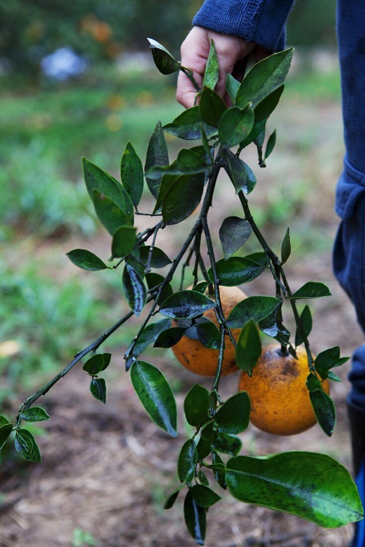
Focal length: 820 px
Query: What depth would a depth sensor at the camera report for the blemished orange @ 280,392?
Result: 67.4 centimetres.
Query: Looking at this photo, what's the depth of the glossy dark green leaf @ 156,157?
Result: 63.3 centimetres.
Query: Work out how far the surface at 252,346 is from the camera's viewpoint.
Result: 54.0 centimetres.
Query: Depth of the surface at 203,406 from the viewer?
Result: 57.0 centimetres.
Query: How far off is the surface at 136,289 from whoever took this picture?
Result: 55.7 centimetres.
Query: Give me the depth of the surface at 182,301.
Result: 59.8 centimetres.
